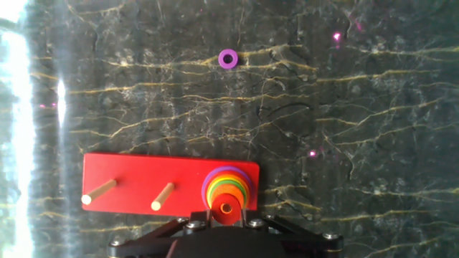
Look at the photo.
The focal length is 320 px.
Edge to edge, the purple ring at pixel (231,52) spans 0.020 meters.
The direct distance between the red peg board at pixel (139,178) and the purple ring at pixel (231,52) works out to 0.158 meters.
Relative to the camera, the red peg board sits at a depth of 0.329 meters.
